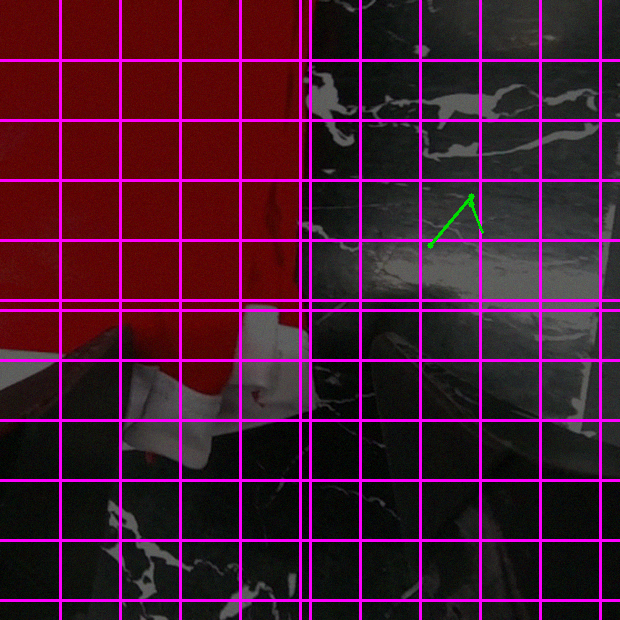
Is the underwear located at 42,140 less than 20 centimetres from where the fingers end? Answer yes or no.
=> Yes
